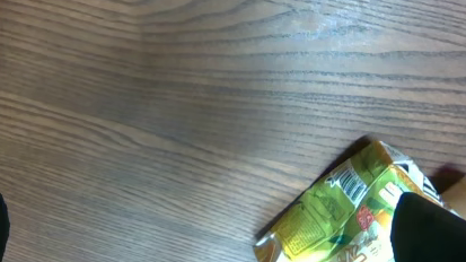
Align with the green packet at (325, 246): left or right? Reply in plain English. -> The answer is right.
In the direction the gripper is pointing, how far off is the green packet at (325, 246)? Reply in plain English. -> Close to 11.0 cm.
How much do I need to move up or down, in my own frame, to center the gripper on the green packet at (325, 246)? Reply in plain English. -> Nudge it 14.3 cm down.
